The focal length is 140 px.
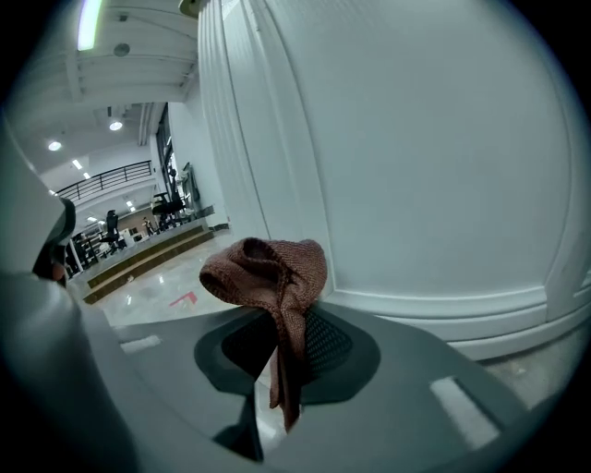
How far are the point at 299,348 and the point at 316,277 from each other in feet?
0.178

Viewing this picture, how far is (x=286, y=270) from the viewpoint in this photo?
88 mm

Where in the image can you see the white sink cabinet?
(416, 158)

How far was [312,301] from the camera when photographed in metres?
0.089

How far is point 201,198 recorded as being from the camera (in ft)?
7.331

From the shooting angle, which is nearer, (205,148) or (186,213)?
(205,148)

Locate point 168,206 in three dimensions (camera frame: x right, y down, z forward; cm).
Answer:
(-226.6, -46.3, 197.4)

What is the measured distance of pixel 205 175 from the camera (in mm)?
1928

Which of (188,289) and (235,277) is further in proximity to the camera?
(188,289)

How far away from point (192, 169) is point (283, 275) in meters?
3.022

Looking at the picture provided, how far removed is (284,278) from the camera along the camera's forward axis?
86 mm

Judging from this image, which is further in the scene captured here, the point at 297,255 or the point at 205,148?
the point at 205,148

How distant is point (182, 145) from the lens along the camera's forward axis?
207.5 cm

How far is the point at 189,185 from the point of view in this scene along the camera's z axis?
2.202m

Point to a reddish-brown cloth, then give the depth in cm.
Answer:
[272, 276], 8.9 cm

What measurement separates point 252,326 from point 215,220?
8.057 feet

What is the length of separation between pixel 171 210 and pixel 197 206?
48.9 cm

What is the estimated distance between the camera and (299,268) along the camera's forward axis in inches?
3.49

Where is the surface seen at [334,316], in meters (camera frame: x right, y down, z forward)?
(0.024, 0.051, 0.075)
